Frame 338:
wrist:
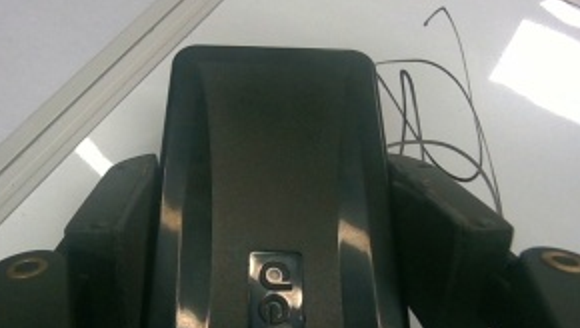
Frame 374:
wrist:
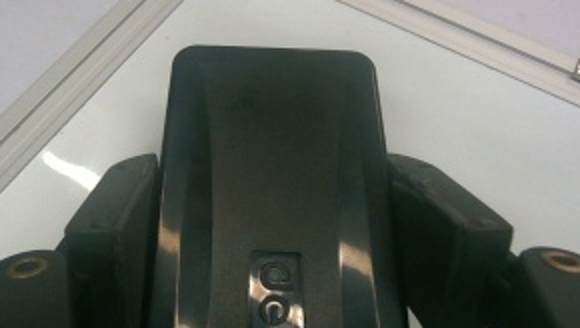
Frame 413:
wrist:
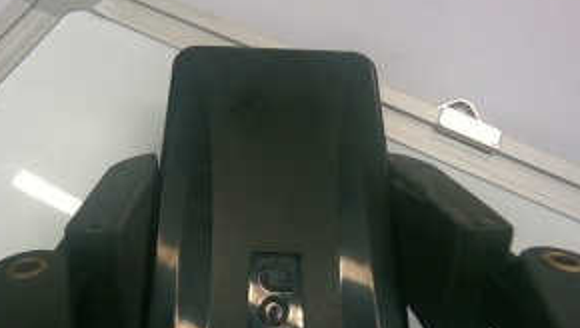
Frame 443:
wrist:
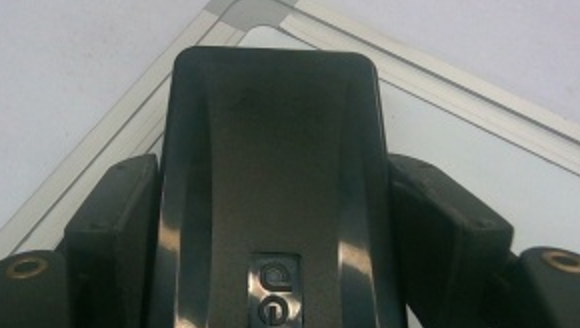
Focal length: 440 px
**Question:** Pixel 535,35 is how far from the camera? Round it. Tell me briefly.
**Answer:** 18 cm.

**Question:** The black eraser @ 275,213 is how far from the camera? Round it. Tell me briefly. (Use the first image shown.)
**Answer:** About 8 cm from the camera.

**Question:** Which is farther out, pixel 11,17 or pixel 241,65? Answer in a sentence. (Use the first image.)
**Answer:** That would be pixel 11,17.

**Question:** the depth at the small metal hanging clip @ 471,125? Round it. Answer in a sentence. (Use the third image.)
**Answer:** The camera is 14 cm from the small metal hanging clip @ 471,125.

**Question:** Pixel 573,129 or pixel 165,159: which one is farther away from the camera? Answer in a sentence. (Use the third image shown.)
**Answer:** Pixel 573,129 is farther.

